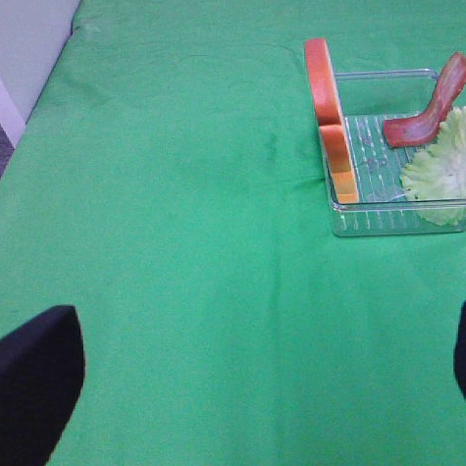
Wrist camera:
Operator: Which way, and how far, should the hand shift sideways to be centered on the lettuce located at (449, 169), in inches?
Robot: 7.1 in to the right.
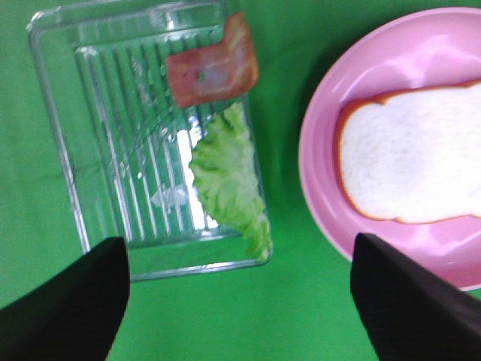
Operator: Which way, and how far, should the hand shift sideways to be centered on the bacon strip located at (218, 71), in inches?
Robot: 0.5 in to the left.
